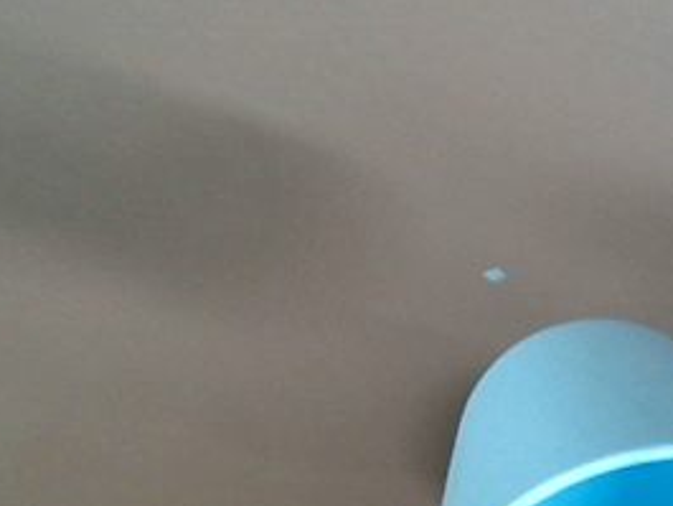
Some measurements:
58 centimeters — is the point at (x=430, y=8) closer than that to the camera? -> Yes
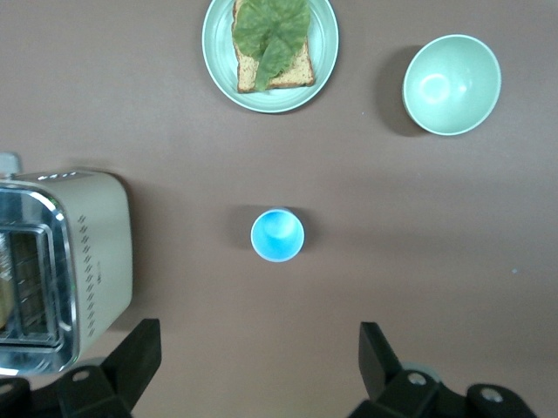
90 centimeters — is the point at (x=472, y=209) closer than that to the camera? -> Yes
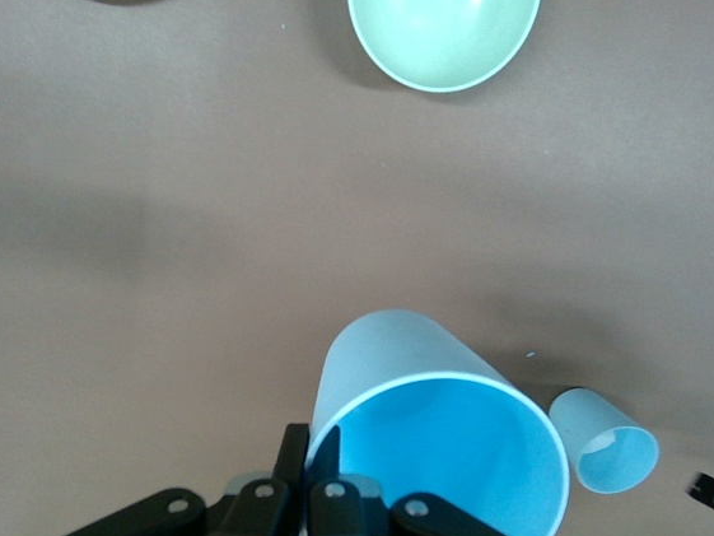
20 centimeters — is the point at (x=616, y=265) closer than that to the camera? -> No
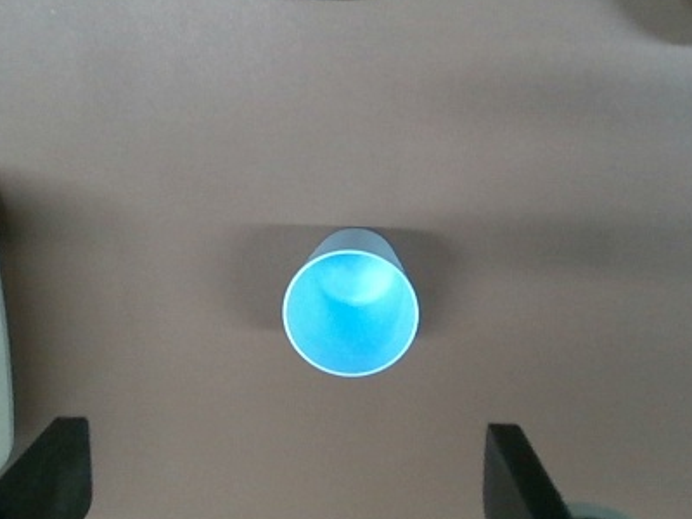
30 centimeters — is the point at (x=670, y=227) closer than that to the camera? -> No
